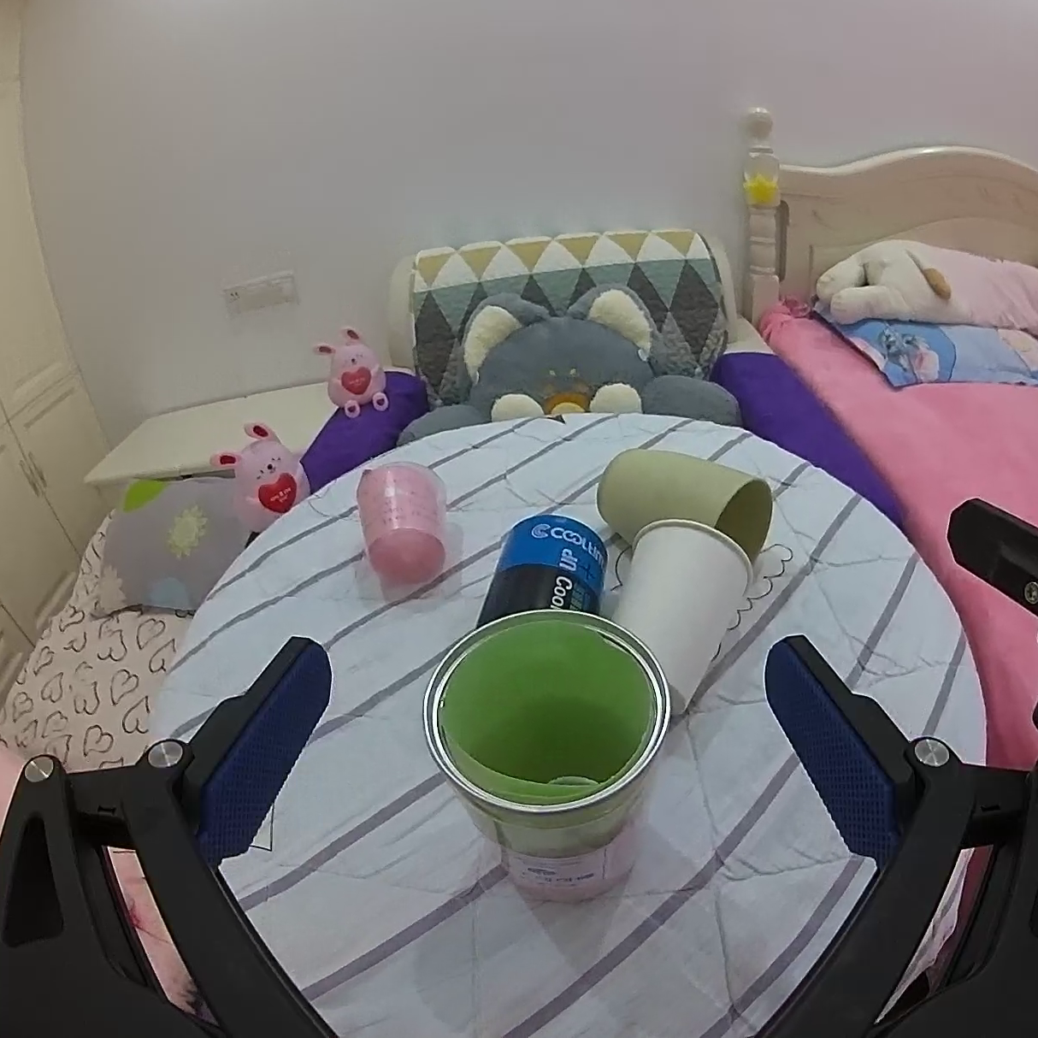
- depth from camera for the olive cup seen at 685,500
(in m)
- Approximately 0.301 metres.
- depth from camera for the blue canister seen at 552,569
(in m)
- Approximately 0.276 metres.
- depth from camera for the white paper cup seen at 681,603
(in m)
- Approximately 0.252 metres.
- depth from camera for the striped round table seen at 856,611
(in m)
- Approximately 0.288 metres.
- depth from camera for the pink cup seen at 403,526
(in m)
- Approximately 0.340 metres.
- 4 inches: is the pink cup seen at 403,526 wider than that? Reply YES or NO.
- NO
